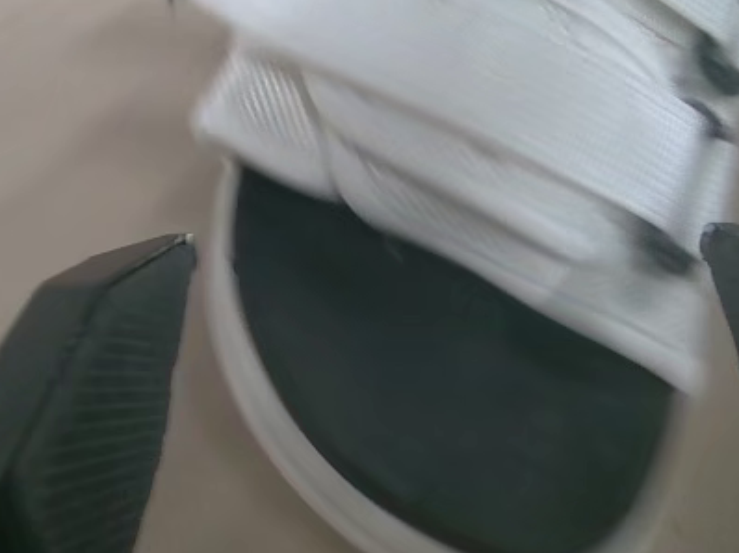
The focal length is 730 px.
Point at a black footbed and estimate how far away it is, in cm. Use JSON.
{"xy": [489, 425], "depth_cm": 11.7}
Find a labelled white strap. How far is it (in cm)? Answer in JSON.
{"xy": [435, 54], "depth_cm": 14.0}
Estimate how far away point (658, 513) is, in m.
0.117
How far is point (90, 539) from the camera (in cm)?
6.8
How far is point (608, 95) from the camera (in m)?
0.138
